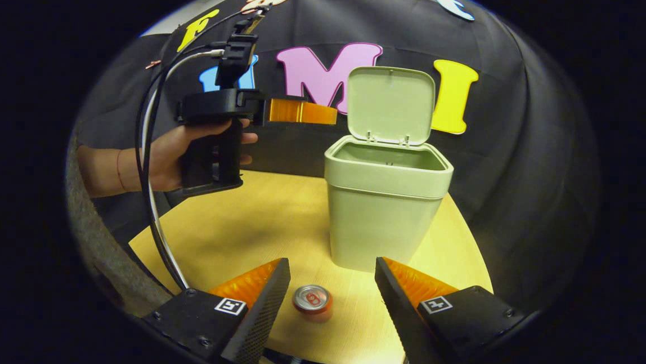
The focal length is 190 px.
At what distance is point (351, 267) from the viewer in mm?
360

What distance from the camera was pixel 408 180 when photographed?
0.218 meters

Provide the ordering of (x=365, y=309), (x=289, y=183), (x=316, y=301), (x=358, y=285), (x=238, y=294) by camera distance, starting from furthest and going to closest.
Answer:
1. (x=289, y=183)
2. (x=358, y=285)
3. (x=365, y=309)
4. (x=316, y=301)
5. (x=238, y=294)

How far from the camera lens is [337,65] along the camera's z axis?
0.456m

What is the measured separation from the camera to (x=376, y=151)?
41.5 centimetres

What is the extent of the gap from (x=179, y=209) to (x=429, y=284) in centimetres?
86.2

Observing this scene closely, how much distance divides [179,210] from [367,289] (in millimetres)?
778

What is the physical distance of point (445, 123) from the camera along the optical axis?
0.467m

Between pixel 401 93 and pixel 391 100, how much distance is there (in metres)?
0.029

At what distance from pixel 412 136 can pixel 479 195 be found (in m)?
0.577

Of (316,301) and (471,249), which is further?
(471,249)

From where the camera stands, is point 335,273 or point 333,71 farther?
point 333,71

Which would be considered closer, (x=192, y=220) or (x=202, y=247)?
(x=202, y=247)

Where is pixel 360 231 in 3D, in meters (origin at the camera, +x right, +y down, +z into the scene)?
(0.065, 0.098, 0.296)

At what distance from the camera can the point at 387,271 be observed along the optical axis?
11.3 cm

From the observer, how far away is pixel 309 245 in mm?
445

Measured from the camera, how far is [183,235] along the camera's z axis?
1.470 feet

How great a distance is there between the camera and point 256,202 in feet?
2.104

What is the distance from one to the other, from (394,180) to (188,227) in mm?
663

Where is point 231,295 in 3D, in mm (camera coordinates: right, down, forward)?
(-57, 76, 77)

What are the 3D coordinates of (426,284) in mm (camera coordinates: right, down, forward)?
(66, 75, 84)

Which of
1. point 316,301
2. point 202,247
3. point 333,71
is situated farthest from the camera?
point 333,71

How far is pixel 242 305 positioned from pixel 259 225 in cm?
49.3
